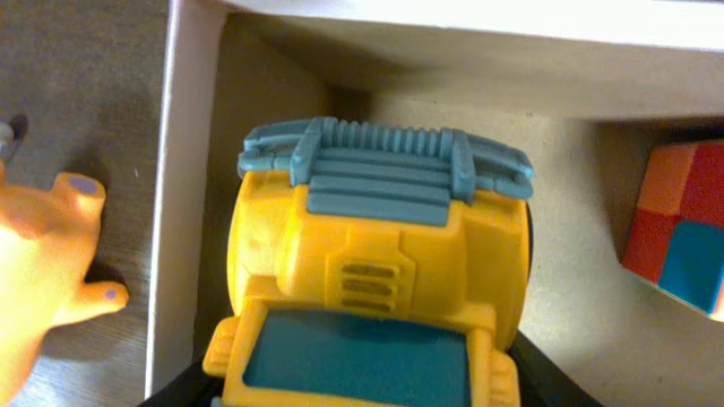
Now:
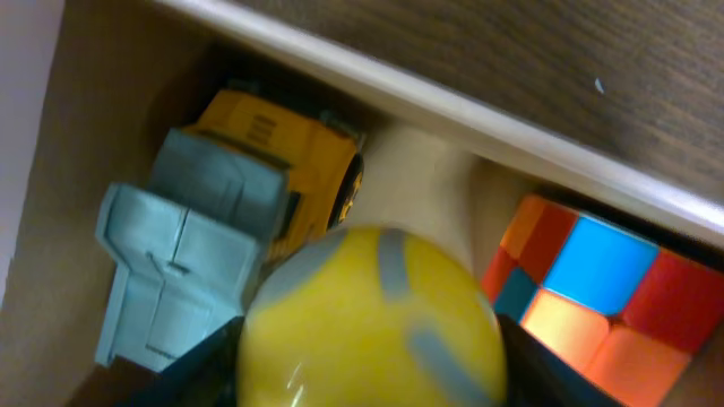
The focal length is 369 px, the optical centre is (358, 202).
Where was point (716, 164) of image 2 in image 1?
out of view
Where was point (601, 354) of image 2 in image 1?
out of view
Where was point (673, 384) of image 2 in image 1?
out of view
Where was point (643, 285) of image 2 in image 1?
out of view
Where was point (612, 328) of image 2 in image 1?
out of view
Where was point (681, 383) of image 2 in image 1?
out of view
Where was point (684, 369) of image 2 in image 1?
out of view
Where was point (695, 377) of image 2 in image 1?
out of view
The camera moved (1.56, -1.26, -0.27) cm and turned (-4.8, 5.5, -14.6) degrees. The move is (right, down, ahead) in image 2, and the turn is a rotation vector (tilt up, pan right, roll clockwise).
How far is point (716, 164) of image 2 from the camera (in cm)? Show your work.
In image 1: out of view, so can't triangulate
Depth by eye ≈ 14.6 cm
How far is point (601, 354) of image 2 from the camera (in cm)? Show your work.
In image 1: out of view, so can't triangulate
Depth by eye ≈ 11.2 cm
